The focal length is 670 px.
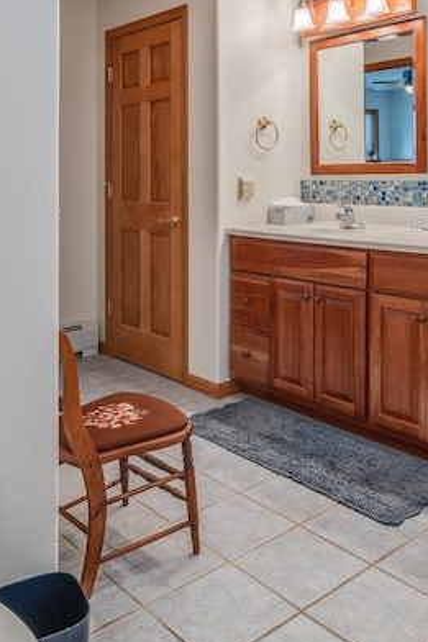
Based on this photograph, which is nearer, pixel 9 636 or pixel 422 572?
pixel 9 636

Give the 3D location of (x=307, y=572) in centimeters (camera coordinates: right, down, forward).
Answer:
(28, 70, 214)

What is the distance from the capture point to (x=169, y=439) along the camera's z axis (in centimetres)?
211

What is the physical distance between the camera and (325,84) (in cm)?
350

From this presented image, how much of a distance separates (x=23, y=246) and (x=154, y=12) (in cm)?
256

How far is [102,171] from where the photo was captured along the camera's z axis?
4.35 meters

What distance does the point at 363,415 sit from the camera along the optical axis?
2955 millimetres

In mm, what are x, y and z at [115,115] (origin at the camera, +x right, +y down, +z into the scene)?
(-625, -1323, 4114)

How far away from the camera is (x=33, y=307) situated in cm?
167

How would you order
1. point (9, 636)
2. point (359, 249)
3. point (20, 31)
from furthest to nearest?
point (359, 249), point (20, 31), point (9, 636)

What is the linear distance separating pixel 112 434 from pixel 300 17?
2.52 m

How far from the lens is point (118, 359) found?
173 inches

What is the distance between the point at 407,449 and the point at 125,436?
136 centimetres

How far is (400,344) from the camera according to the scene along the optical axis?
274 centimetres

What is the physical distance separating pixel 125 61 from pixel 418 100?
1.86m

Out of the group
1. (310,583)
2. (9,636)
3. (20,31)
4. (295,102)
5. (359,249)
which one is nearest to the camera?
(9,636)

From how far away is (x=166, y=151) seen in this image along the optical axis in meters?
3.70

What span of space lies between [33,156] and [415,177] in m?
2.14

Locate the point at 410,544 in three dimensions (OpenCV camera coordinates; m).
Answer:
(0.62, 0.66, 2.25)

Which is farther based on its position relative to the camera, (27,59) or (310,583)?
(310,583)

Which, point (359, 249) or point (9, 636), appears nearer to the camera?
point (9, 636)

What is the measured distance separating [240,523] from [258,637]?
1.79ft

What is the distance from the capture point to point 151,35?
12.0ft
